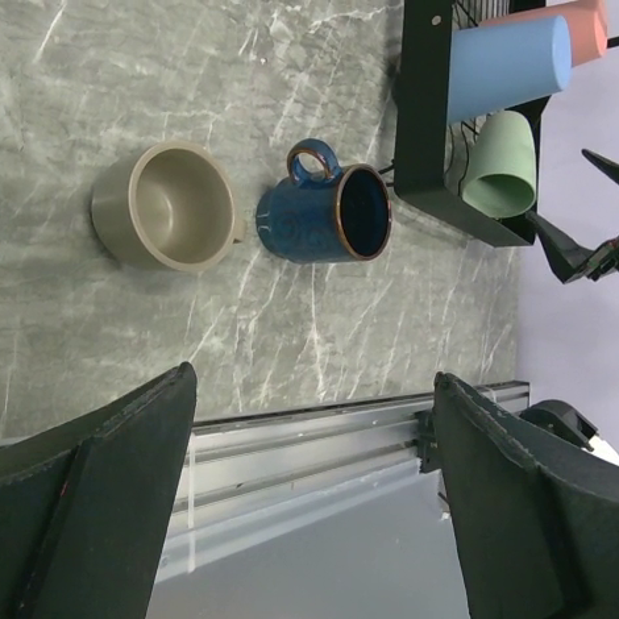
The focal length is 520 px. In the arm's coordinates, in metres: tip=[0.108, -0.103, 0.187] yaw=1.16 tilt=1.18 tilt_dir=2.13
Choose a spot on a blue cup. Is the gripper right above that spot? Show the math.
Blue cup: at (510, 65)
Going straight down, the gripper lands at: (32, 348)
Error right in the picture ~ 0.323 m
Error up in the picture ~ 0.233 m
Picture right, in the arm's axes = (cos(yaw), sin(yaw)) = (cos(1.16), sin(1.16)) = (0.399, 0.917)
Picture up, in the arm's axes = (-sin(yaw), cos(yaw)) = (-0.917, 0.399)
Move = error right * picture right + error up * picture up = 0.323 * (0.399, 0.917) + 0.233 * (-0.917, 0.399) = (-0.085, 0.389) m
Target = tip + move = (0.108, -0.103) + (-0.085, 0.389) = (0.023, 0.286) m
Distance to move = sqrt((-0.085)**2 + 0.389**2) = 0.398 m
Lined up (within 0.02 m)? 0.398 >= 0.02, so no
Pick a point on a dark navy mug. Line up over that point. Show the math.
Dark navy mug: at (331, 217)
Going straight down, the gripper lands at: (32, 348)
Error right in the picture ~ 0.141 m
Error up in the picture ~ 0.079 m
Picture right, in the arm's axes = (cos(yaw), sin(yaw)) = (cos(1.16), sin(1.16)) = (0.399, 0.917)
Picture up, in the arm's axes = (-sin(yaw), cos(yaw)) = (-0.917, 0.399)
Move = error right * picture right + error up * picture up = 0.141 * (0.399, 0.917) + 0.079 * (-0.917, 0.399) = (-0.016, 0.161) m
Target = tip + move = (0.108, -0.103) + (-0.016, 0.161) = (0.092, 0.058) m
Distance to move = sqrt((-0.016)**2 + 0.161**2) = 0.162 m
Lined up already (within 0.02 m)? 0.162 >= 0.02, so no
